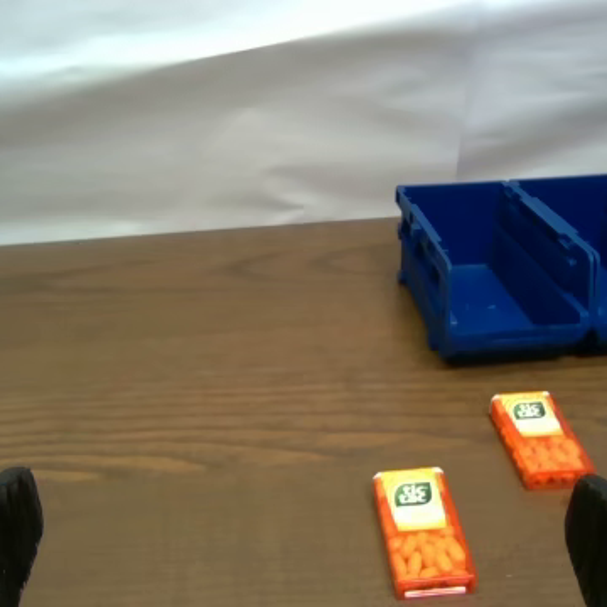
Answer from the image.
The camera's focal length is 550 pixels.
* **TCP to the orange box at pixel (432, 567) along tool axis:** 0.106 m.
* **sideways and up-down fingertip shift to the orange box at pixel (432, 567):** 0.059 m to the right / 0.149 m down.
